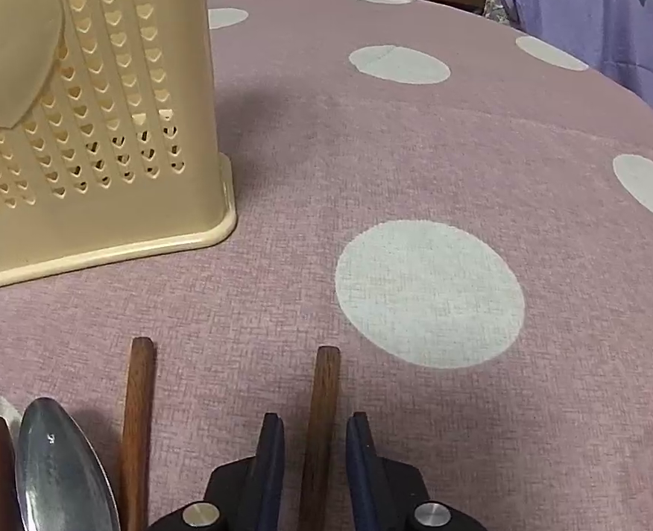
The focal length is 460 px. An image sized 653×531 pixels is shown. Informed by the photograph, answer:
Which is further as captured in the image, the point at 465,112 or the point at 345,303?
the point at 465,112

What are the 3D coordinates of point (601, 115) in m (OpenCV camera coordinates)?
(0.197, -0.113, 0.275)

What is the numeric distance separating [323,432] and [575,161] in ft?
0.674

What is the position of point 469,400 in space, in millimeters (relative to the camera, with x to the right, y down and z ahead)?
(45, 41, 133)

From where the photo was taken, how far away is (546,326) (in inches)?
6.02

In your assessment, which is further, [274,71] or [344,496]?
[274,71]

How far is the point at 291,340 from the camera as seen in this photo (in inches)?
5.77

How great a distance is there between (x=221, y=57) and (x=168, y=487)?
285 mm

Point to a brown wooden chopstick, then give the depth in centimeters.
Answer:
(323,428), 12.6 centimeters

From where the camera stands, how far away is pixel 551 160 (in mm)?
225

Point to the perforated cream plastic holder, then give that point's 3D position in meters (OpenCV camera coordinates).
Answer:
(16,77), at (-0.089, -0.058, 0.103)

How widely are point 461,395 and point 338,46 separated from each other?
27.3 centimetres

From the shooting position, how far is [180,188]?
0.155 metres

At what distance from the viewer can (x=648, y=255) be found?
181 millimetres

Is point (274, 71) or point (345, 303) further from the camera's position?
point (274, 71)

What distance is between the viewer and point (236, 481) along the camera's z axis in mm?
87

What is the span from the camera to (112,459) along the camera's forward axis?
117 millimetres

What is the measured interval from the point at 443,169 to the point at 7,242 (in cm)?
19.4

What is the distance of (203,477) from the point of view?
0.377ft
